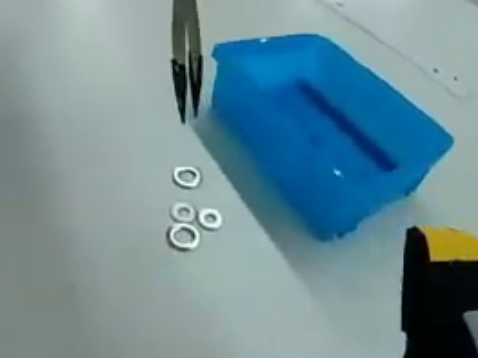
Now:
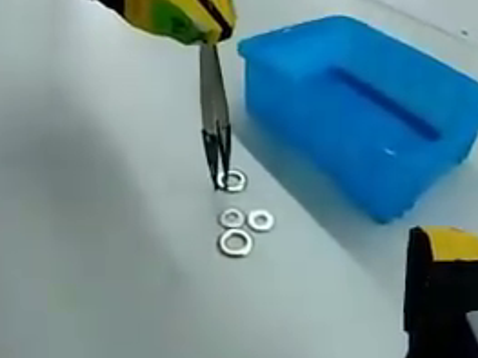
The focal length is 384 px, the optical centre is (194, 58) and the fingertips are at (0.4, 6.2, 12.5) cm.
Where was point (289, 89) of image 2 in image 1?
[256, 98]
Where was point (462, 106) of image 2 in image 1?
[418, 142]
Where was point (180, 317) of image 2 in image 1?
[124, 300]
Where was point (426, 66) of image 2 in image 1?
[389, 97]
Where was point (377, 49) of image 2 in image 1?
[346, 73]
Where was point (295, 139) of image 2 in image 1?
[254, 146]
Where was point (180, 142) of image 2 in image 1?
[143, 130]
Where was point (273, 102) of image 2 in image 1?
[238, 108]
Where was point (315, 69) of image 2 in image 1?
[283, 82]
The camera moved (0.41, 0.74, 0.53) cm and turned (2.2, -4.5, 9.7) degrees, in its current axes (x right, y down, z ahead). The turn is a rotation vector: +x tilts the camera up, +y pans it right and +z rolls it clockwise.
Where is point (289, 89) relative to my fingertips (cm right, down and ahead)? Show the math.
Match in image 1: (256, 98)
Lens distortion: too large to triangulate
Estimated depth ≈ 24.5 cm
Right of the camera ≈ 6.2 cm
Down from the camera ≈ 2.1 cm
Offset = (right, down, depth) - fingertips = (6.2, 2.1, 24.5) - (0.4, 6.2, 12.5) = (5.8, -4.1, 12.0) cm
Between the fingers? no
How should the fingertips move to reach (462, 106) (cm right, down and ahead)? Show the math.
Match in image 1: (418, 142)
Lens distortion: too large to triangulate
Estimated depth ≈ 22.8 cm
Right of the camera ≈ 19.5 cm
Down from the camera ≈ 3.5 cm
Offset = (right, down, depth) - fingertips = (19.5, 3.5, 22.8) - (0.4, 6.2, 12.5) = (19.1, -2.7, 10.3) cm
Between the fingers? no
